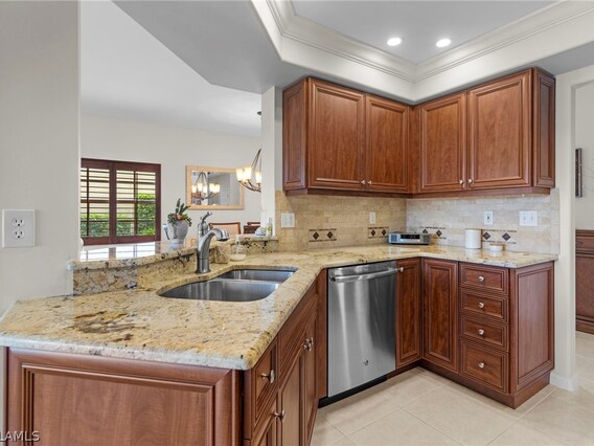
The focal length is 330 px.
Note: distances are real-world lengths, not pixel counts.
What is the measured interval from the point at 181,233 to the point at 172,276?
43cm

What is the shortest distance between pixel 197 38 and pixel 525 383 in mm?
2993

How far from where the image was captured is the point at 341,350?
2.13 m

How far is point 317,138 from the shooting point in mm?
2471

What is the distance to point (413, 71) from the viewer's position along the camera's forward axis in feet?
9.32

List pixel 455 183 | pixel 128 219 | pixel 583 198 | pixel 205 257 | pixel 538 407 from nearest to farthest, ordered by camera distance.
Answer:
1. pixel 205 257
2. pixel 538 407
3. pixel 455 183
4. pixel 583 198
5. pixel 128 219

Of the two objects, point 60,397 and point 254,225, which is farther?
point 254,225

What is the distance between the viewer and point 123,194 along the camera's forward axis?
5.14 meters

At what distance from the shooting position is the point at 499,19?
2.14 meters

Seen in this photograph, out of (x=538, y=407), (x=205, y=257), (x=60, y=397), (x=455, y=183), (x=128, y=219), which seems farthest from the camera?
(x=128, y=219)

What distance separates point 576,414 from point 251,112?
460cm

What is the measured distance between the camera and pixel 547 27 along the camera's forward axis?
2.09m

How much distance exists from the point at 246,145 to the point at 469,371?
5.19 metres

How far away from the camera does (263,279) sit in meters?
2.00

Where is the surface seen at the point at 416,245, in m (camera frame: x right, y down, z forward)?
(1.12, 0.21, 3.03)

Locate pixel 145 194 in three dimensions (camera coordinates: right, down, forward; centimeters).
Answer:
(-245, -47, 531)

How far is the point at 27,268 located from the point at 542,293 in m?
2.92

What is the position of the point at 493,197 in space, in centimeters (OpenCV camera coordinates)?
(166, -22, 274)

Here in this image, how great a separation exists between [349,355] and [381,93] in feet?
6.90

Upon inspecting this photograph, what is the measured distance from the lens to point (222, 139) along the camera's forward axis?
19.6ft

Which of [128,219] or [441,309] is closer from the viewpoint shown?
[441,309]

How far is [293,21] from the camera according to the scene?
2.16 meters

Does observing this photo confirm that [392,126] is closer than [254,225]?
Yes
